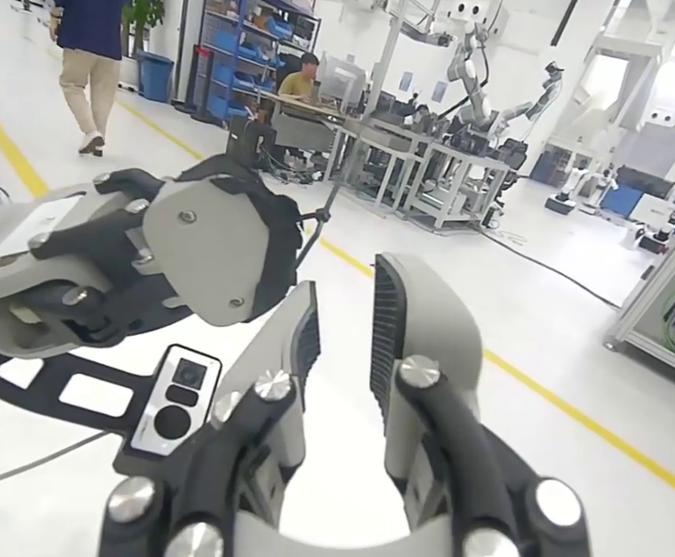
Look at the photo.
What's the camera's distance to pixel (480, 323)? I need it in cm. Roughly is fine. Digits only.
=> 250
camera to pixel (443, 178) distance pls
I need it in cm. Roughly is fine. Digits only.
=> 411
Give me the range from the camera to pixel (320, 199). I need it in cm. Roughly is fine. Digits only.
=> 382
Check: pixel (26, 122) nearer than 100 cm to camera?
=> No
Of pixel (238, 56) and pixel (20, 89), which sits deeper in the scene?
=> pixel (238, 56)
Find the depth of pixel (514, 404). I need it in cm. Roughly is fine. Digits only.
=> 184
